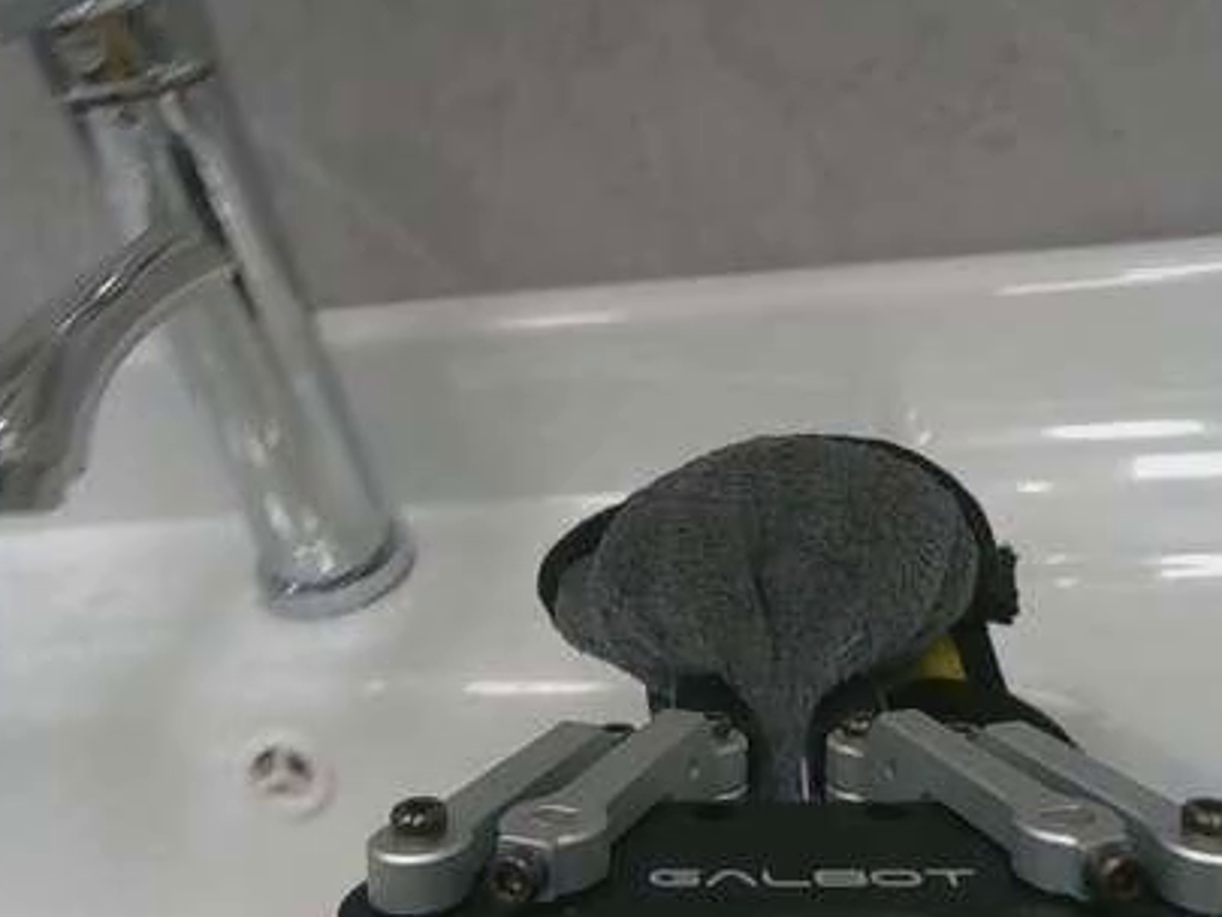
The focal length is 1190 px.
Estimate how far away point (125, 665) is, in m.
0.367
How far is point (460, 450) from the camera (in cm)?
40.2
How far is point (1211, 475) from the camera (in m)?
0.347
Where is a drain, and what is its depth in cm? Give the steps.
Pixel: (288, 773)
Opposite edges: (245, 776), (330, 776)
Size in the image = 330 - 245 = 85 px
Actual size: about 2.6 cm
Depth = focal length * actual size / size in the image = 1190 * 2.6 / 85 = 36.4 cm
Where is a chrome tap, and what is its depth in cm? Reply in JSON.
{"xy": [128, 55], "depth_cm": 28.1}
